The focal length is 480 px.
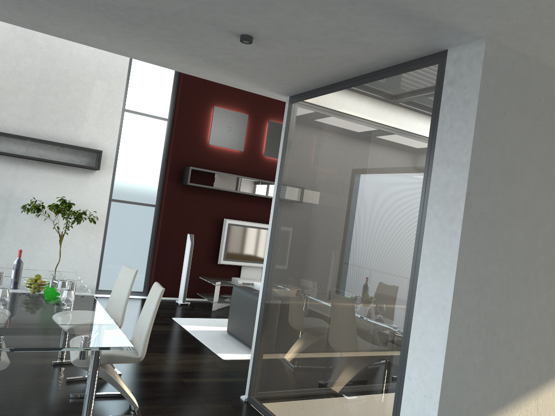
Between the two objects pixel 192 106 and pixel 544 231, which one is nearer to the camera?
pixel 544 231

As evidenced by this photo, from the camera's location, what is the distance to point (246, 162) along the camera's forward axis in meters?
8.83

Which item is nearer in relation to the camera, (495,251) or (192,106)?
(495,251)

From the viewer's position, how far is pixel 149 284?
8217 mm

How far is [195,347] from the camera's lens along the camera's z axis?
560 cm

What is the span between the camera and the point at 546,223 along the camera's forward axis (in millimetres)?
2865

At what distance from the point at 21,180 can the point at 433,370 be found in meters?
6.55

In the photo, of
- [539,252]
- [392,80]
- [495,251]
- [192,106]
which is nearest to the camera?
[495,251]

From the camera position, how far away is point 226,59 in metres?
3.47

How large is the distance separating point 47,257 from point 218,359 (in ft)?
11.8

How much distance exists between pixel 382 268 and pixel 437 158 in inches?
29.3

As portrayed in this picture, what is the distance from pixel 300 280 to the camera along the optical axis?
373 centimetres

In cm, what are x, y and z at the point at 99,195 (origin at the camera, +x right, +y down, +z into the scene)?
(-281, -19, 760)

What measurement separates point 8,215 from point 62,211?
101cm

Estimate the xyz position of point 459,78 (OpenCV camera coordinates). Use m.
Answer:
(1.00, -0.71, 2.64)

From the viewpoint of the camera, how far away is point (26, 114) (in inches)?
277

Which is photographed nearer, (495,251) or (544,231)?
(495,251)

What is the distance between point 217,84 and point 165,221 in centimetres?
258

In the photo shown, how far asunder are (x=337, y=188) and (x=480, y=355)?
144 centimetres

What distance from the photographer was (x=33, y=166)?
711 cm

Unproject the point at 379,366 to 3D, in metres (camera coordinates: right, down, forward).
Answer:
(0.61, 0.95, 2.88)

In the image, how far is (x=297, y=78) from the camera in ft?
12.1

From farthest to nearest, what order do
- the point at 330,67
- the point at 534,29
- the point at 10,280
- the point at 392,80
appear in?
the point at 10,280 > the point at 330,67 > the point at 392,80 > the point at 534,29
